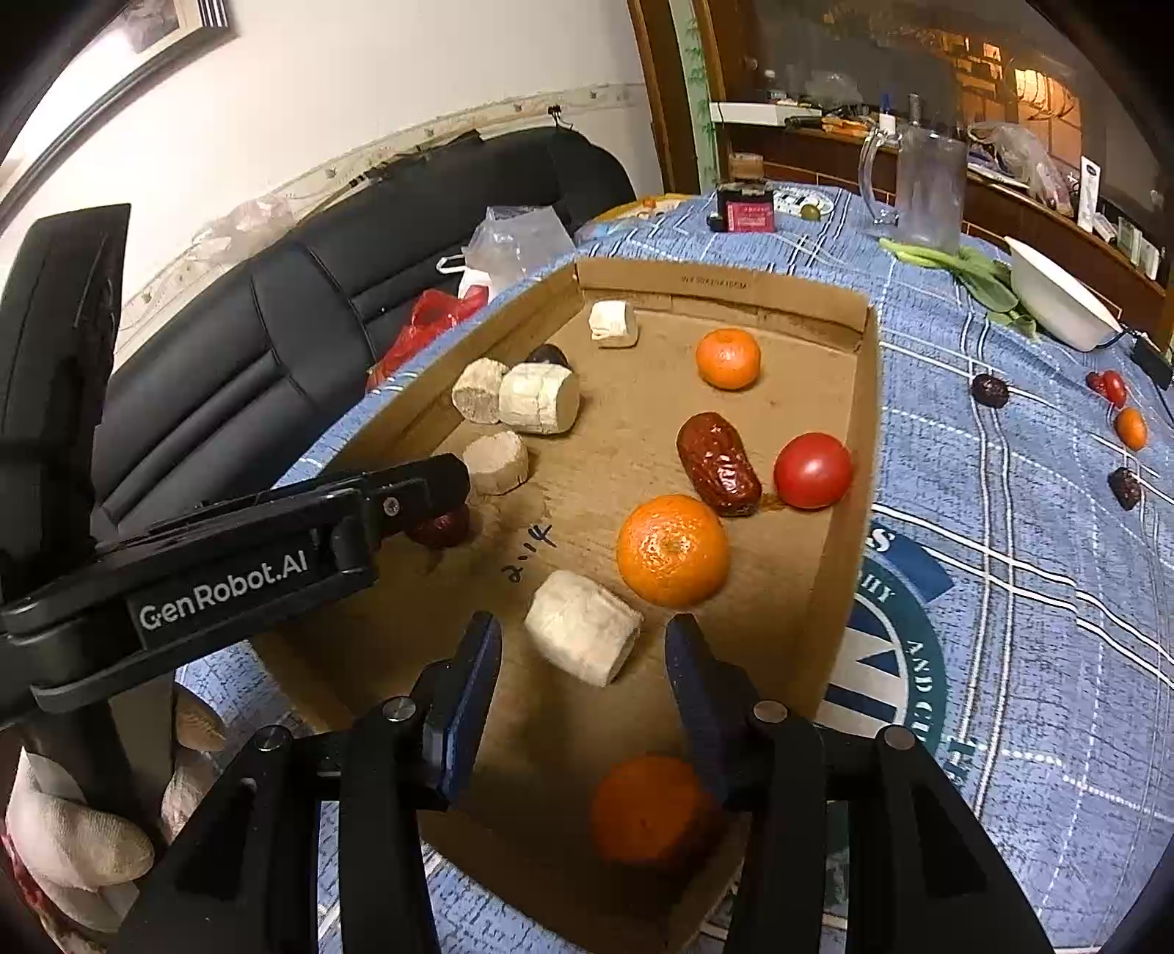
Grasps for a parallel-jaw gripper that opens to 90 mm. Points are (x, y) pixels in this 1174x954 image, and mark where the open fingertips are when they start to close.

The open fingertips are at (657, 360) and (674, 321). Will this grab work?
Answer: No

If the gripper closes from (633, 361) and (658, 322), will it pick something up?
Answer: No

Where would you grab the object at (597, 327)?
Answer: [[583, 336], [646, 329]]

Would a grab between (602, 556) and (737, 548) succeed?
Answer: Yes

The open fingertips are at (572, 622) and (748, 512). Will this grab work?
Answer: No

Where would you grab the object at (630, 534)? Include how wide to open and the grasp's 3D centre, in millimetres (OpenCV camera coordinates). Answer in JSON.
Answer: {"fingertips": [[608, 549], [743, 591]], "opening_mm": 50, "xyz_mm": [32, 22, 152]}

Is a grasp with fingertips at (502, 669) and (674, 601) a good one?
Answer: No

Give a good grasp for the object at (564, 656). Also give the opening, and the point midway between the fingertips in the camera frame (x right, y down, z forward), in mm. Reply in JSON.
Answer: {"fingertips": [[525, 605], [661, 680]], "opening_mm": 54, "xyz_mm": [3, 44, 142]}

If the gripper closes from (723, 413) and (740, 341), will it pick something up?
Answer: Yes

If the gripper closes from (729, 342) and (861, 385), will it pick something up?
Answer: No

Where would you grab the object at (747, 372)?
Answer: [[654, 362], [801, 392]]

